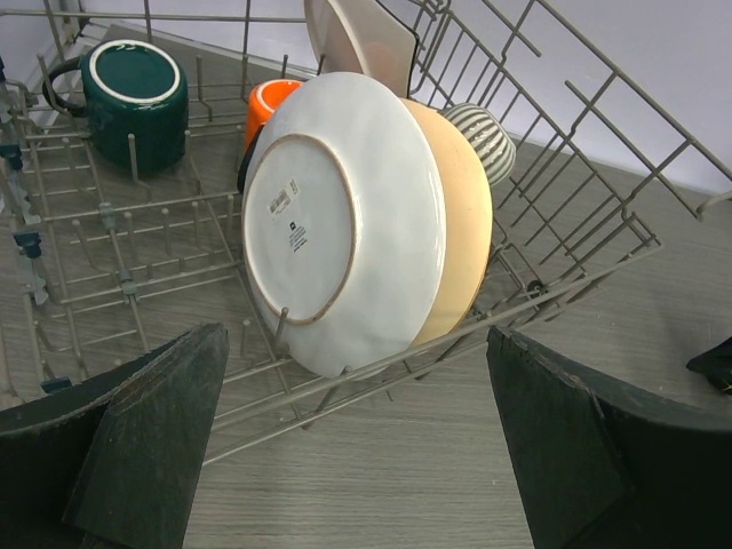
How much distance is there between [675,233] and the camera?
72.8cm

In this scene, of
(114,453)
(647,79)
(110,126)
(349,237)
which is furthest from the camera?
(647,79)

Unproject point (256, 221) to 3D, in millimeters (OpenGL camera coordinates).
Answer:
(-83, 42, -340)

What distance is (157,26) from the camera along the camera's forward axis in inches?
23.34

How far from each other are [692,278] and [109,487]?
0.81m

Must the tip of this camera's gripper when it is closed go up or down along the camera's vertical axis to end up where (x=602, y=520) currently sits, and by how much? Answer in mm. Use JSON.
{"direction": "down", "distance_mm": 25}

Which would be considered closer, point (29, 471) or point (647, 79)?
point (29, 471)

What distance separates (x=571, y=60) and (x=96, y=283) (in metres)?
0.68

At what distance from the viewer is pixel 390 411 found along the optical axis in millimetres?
414

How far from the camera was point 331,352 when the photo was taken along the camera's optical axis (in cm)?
30.4

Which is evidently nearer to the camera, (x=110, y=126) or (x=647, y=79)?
(x=110, y=126)

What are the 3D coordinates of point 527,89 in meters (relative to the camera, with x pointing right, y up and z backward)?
(0.249, 0.290, -0.690)

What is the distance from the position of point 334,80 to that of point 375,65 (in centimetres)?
8.7

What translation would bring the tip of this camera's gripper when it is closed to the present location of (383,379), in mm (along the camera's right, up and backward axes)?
(19, -79, -279)

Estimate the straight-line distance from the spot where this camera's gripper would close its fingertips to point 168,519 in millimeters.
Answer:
73

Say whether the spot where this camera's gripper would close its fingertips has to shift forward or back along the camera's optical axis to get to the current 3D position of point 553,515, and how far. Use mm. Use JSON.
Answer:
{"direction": "back", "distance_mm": 51}

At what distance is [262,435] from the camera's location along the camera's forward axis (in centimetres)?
35.6

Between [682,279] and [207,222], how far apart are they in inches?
26.50

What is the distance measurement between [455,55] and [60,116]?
504mm

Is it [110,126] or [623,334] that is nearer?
[110,126]

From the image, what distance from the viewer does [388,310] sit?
267 mm

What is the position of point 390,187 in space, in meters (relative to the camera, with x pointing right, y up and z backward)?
(0.013, 0.051, -0.256)

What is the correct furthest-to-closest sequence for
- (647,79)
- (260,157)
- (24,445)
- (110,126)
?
1. (647,79)
2. (110,126)
3. (260,157)
4. (24,445)

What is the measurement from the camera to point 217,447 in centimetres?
35.2

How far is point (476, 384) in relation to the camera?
1.503 feet

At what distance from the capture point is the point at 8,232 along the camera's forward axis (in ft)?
1.26

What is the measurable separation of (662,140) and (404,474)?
74.3 cm
